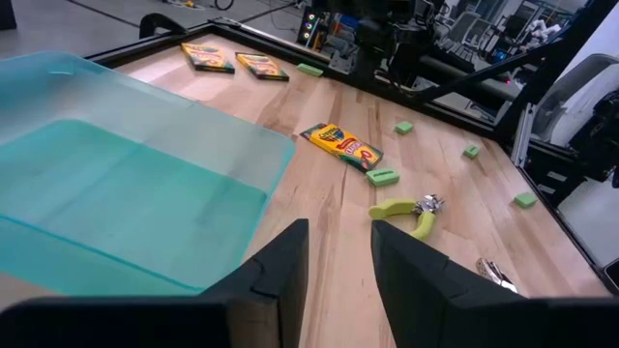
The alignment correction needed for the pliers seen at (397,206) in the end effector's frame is 73 millimeters to the right and 78 millimeters down.
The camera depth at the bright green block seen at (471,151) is 471 millimeters.
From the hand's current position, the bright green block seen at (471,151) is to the right.
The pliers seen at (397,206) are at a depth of 309 millimeters.
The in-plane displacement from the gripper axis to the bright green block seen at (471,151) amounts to 229 millimeters to the right and 69 millimeters down.
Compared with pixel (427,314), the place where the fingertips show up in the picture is higher.
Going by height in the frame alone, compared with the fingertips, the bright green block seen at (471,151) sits higher.
